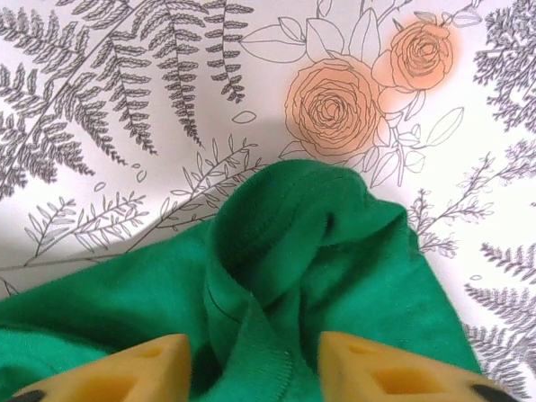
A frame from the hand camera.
Q: the green t-shirt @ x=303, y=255 or the orange rose @ x=333, y=112 closer to fingers
Format: JSON
A: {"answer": "green t-shirt"}
